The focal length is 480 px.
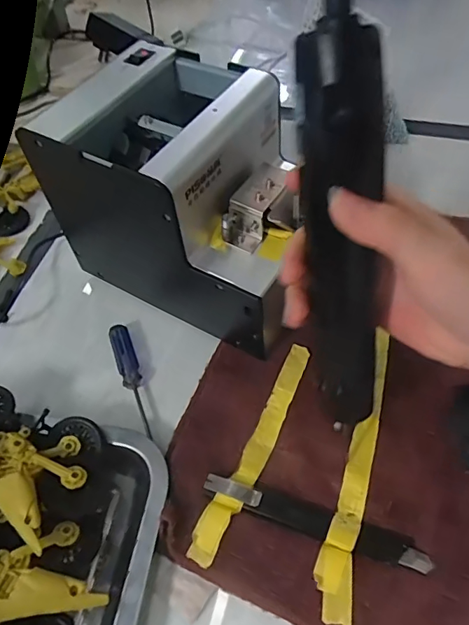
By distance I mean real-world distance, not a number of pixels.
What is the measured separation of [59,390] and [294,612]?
0.219m

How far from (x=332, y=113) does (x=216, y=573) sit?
9.95 inches

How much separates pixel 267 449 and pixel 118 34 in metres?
0.540

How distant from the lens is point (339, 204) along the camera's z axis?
0.673ft

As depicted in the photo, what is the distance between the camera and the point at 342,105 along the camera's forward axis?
0.197 meters

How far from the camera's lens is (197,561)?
0.930 feet

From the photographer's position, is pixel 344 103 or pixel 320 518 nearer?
pixel 344 103

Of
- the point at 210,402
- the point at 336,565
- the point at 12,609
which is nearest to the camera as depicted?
the point at 12,609

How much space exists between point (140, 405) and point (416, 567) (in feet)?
0.656

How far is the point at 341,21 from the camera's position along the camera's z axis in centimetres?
18.4

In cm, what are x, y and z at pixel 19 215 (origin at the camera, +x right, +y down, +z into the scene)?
(-20.6, -9.3, 46.3)

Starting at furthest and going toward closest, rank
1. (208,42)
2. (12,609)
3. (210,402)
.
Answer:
(208,42), (210,402), (12,609)

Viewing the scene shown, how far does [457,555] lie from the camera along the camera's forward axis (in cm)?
27.4

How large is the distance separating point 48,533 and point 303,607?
5.85 inches

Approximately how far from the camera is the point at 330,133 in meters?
0.206

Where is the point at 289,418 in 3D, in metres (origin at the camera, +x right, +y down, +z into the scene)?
(0.038, 0.073, 0.334)

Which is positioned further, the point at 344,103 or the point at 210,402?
the point at 210,402

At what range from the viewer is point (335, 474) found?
1.007ft

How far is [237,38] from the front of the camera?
2.157ft

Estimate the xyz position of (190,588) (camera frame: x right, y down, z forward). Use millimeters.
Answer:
(-25, 161, 282)

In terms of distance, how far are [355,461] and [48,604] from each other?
19.3 cm

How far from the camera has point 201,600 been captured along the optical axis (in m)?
0.279

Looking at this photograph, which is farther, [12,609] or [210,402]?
[210,402]
